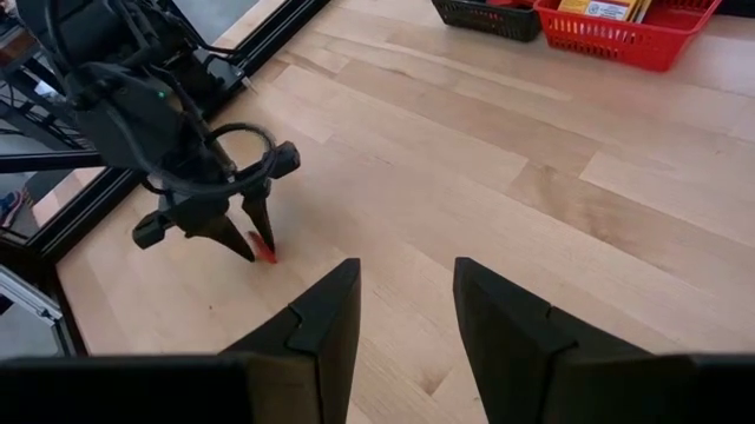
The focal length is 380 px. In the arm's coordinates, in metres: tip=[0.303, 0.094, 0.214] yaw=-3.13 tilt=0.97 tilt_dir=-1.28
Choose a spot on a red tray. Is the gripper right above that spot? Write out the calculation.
Red tray: pixel (645, 45)
Going straight down, the gripper lands at: (501, 383)
Offset right in the image ≈ 0.186 m
Offset up in the image ≈ 0.288 m
Image right, in the arm's axes = (cos(yaw), sin(yaw)) = (cos(-3.13), sin(-3.13)) = (-1.000, -0.012)
Image up, in the arm's axes = (-sin(yaw), cos(yaw)) = (0.012, -1.000)
Move = offset right * image right + offset up * image up = 0.186 * (-1.000, -0.012) + 0.288 * (0.012, -1.000) = (-0.183, -0.290) m
New position = tip + move = (0.303, 0.094) + (-0.183, -0.290) = (0.120, -0.196) m
Distance to move = sqrt((-0.183)^2 + (-0.290)^2) = 0.343 m
Lined up (within 0.02 m)? 0.343 >= 0.02, so no
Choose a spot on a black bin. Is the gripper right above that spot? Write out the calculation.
Black bin: pixel (512, 22)
Going straight down, the gripper lands at: (501, 383)
Offset right in the image ≈ 0.079 m
Offset up in the image ≈ 0.386 m
Image right, in the arm's axes = (cos(yaw), sin(yaw)) = (cos(-3.13), sin(-3.13)) = (-1.000, -0.012)
Image up, in the arm's axes = (-sin(yaw), cos(yaw)) = (0.012, -1.000)
Move = offset right * image right + offset up * image up = 0.079 * (-1.000, -0.012) + 0.386 * (0.012, -1.000) = (-0.074, -0.387) m
New position = tip + move = (0.303, 0.094) + (-0.074, -0.387) = (0.229, -0.293) m
Distance to move = sqrt((-0.074)^2 + (-0.387)^2) = 0.394 m
Lined up (within 0.02 m)? 0.394 >= 0.02, so no
